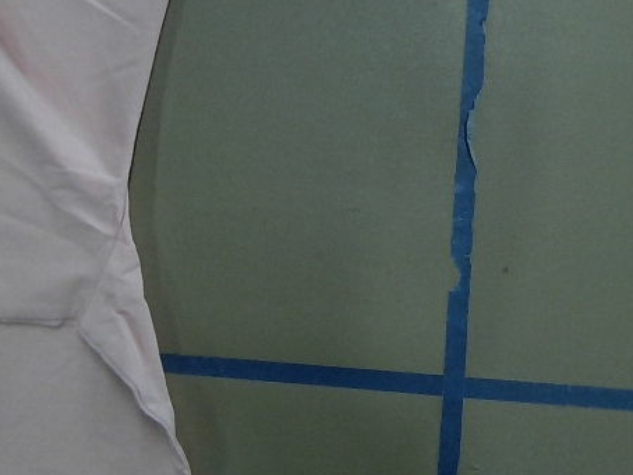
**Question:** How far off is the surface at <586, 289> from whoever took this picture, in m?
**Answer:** Approx. 0.307 meters

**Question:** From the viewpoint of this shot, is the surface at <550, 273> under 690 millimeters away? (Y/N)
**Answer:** Y

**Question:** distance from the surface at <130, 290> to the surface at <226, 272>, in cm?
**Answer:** Approx. 4.8 centimeters

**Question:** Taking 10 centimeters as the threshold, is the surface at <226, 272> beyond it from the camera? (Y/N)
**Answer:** Y

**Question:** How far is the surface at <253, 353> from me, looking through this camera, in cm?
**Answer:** Approx. 31.9 centimeters

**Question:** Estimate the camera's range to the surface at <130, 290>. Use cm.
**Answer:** Approx. 31.5 centimeters

